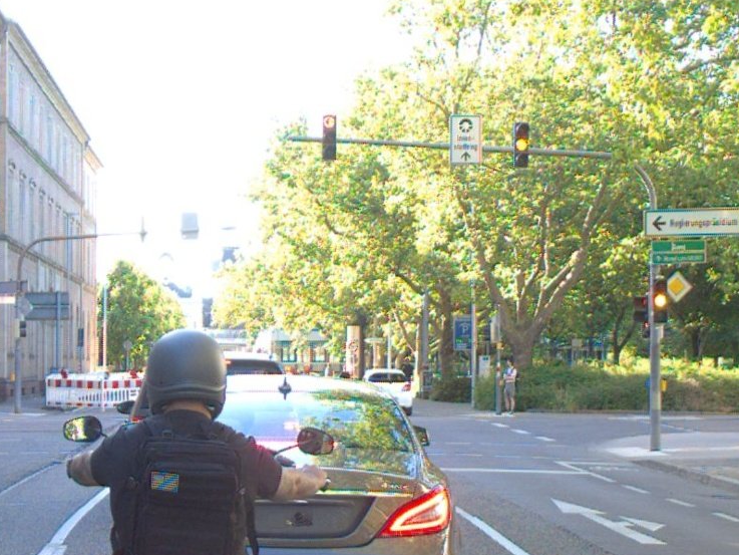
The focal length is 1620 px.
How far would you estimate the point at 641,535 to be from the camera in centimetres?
1521

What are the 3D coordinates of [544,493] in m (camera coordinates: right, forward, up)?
(2.17, 20.11, -2.54)

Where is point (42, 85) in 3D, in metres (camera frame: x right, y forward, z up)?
(-14.41, 71.02, 8.05)

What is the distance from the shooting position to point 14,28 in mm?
60295

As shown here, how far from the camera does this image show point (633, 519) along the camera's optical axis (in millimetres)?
16777

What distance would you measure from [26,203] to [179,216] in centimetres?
1699

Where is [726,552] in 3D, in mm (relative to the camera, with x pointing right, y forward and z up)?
(3043, 13951, -2243)

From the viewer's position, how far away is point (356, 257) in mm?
73177

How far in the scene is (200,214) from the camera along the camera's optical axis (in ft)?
171

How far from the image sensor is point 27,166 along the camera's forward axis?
67214 millimetres

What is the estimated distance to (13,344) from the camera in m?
62.5

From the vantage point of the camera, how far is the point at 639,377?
174 ft

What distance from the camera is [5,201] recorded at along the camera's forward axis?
60085 mm

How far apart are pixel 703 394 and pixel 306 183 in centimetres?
2730

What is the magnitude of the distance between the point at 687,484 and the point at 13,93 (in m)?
45.3
